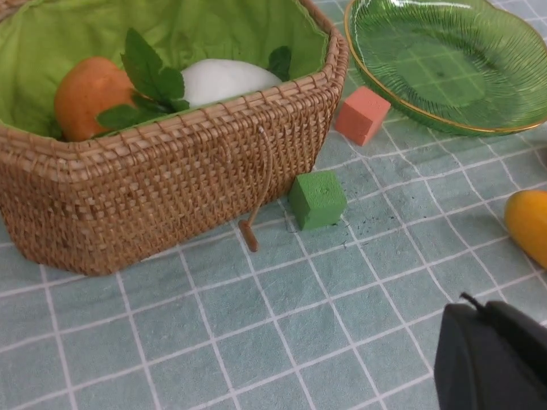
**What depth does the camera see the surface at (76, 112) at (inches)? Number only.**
13.4

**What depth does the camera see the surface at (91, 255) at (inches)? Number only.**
13.9

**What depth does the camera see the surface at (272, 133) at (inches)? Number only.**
14.1

